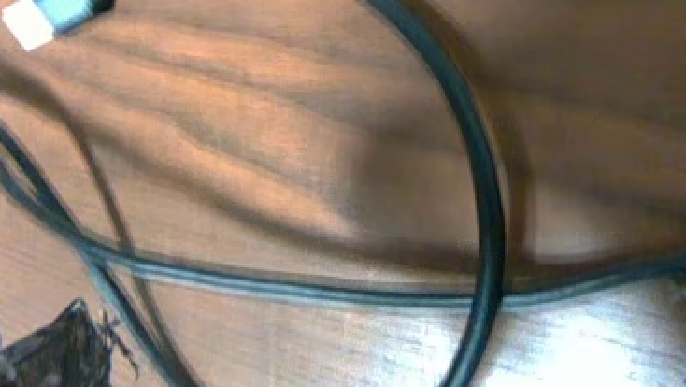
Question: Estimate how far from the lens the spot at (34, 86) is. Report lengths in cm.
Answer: 20.3

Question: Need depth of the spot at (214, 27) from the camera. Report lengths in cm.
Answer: 15.4

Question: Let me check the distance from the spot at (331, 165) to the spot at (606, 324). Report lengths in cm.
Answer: 6.5

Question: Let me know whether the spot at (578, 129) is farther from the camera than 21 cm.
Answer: no

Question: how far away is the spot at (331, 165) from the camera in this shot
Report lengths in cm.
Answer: 13.6

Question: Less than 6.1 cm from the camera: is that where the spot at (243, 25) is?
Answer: no

